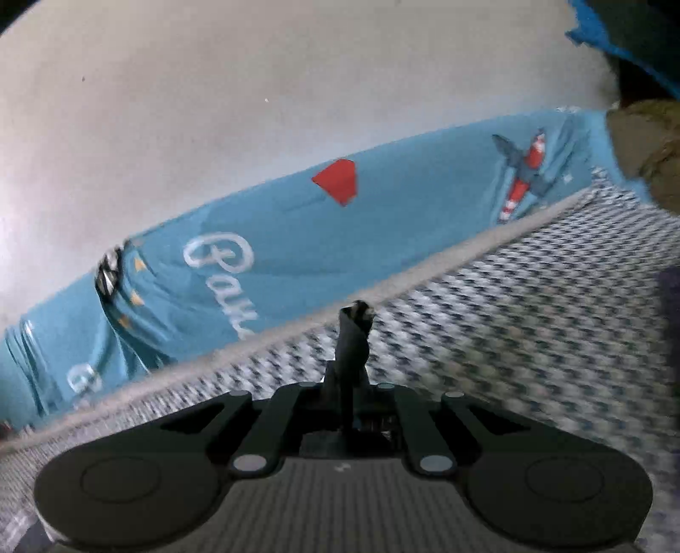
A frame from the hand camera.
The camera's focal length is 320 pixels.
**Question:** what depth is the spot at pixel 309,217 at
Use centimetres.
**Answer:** 37.7

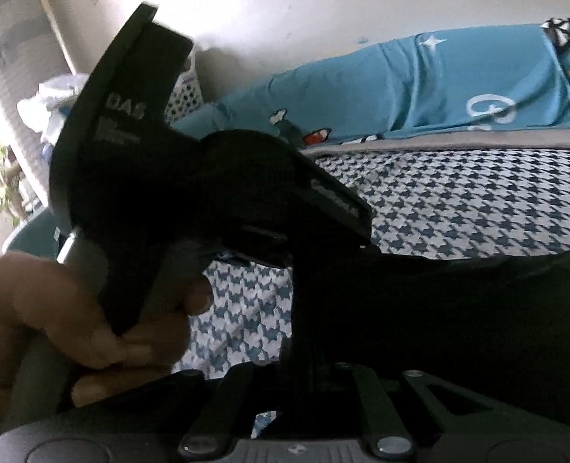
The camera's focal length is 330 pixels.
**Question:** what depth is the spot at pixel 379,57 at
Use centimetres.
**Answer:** 47.7

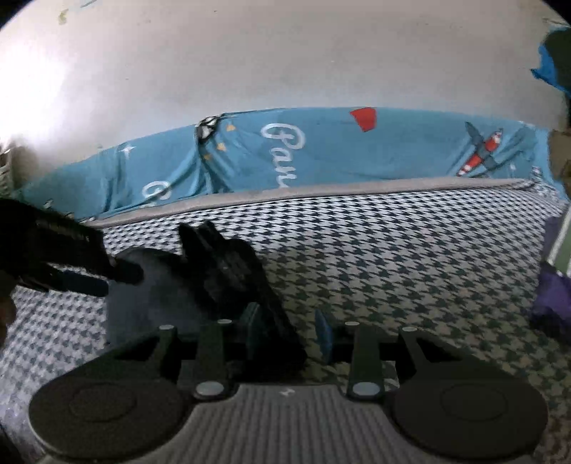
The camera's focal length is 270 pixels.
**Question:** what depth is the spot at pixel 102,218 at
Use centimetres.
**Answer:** 53.1

